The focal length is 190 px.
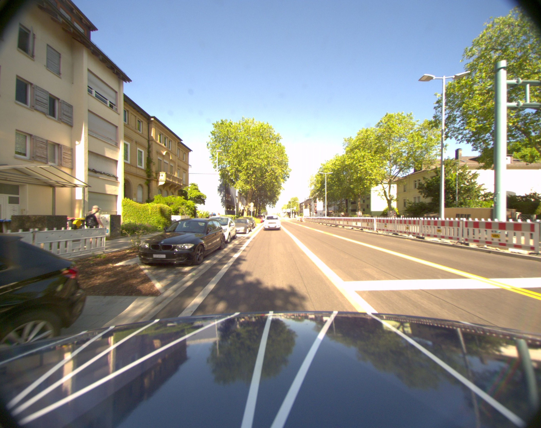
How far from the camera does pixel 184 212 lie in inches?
942

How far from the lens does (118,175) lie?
15523 millimetres

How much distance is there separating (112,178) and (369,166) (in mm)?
30976

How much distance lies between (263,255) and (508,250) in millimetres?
8469

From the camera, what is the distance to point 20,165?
9.98 meters

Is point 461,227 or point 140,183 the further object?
point 140,183

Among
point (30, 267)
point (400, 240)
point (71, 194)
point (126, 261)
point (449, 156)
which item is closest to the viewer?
point (30, 267)

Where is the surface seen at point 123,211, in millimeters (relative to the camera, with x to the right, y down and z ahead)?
(-12197, -353, 15617)

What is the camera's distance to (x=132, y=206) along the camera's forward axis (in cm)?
1555

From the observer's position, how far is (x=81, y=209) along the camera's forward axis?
1255 cm

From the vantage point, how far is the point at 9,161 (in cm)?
957

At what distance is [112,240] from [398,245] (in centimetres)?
1539

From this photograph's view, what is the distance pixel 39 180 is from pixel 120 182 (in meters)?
4.97

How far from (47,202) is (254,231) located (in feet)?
49.3

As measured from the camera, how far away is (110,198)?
49.2 ft

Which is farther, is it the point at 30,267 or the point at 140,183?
the point at 140,183

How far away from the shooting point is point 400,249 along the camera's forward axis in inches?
339

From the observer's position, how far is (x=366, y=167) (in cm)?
2907

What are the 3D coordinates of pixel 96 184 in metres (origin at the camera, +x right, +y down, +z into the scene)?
(-12.54, -2.24, 13.62)

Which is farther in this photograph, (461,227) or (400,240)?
(400,240)

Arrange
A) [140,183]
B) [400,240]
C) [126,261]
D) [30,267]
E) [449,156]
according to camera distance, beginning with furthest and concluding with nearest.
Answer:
[449,156] > [140,183] > [400,240] > [126,261] > [30,267]

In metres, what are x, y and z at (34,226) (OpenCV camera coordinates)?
(-9.48, 0.42, 7.61)

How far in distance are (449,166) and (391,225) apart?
82.7 ft
